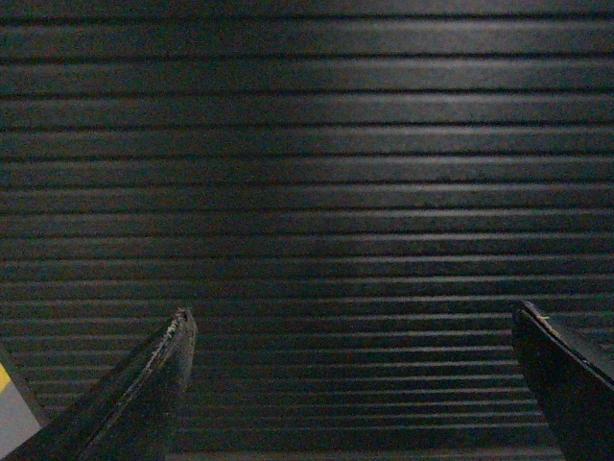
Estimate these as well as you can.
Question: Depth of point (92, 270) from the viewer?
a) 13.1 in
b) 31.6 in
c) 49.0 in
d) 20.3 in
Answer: a)

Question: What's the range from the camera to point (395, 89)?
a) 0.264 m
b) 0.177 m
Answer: a)

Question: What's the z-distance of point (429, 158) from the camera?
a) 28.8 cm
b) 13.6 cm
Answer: a)

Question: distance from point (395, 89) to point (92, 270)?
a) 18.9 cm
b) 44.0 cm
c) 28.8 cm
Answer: c)

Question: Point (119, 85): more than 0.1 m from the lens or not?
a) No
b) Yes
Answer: b)

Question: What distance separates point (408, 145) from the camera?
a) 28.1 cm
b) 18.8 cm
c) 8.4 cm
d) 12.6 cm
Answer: a)

